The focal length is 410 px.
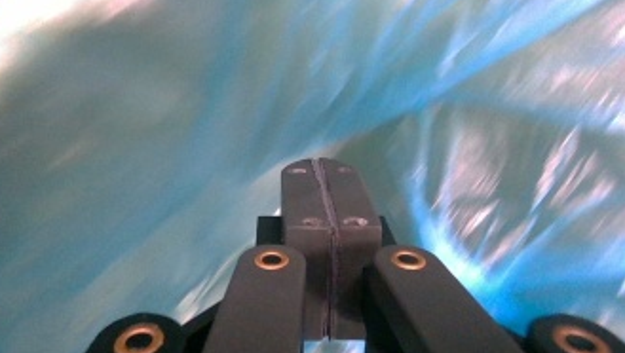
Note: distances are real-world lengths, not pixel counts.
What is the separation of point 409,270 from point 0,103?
0.776 feet

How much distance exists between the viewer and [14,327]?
20.2 cm

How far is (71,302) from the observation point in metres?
0.212

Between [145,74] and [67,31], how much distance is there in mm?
49

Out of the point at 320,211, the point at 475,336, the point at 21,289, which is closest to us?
the point at 475,336

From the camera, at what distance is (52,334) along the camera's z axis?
207 mm

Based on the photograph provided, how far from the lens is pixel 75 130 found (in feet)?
0.722

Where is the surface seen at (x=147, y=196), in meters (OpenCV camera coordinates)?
(-0.094, 0.011, 0.229)

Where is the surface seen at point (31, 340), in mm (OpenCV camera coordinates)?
(-146, 86, 204)

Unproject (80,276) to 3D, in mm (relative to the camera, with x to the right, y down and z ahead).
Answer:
(-126, 54, 215)

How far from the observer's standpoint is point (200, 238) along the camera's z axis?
231 mm

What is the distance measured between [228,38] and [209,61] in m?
0.019

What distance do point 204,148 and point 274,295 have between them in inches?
7.34

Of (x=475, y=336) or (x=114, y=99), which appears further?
(x=114, y=99)

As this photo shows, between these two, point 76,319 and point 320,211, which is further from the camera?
point 76,319

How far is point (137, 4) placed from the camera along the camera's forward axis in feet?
0.780

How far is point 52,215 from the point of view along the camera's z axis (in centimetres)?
21.2

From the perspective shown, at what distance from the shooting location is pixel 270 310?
0.061 metres

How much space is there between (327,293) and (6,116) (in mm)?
216

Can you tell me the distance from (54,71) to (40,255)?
0.334ft

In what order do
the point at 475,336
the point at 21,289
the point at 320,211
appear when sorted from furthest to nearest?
the point at 21,289 → the point at 320,211 → the point at 475,336

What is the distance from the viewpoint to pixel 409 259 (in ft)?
0.253

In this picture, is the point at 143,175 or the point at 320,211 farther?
the point at 143,175
